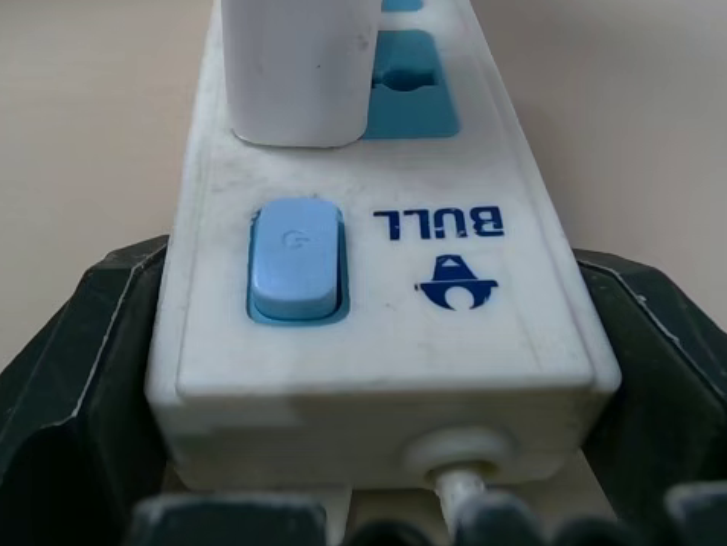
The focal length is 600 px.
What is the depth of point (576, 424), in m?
0.070
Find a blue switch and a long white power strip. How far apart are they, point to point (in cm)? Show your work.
Blue switch: at (294, 273), depth ≈ 7.1 cm
Long white power strip: at (378, 322), depth ≈ 7.0 cm
Gap in the image plane ≈ 1.1 cm
Depth gap = 7.1 - 7.0 = 0.1 cm
Total distance = √(gap in the image plane² + depth gap²) = √(1.1² + 0.1²) = 1.1 cm
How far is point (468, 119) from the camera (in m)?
0.094
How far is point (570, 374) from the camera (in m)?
0.065
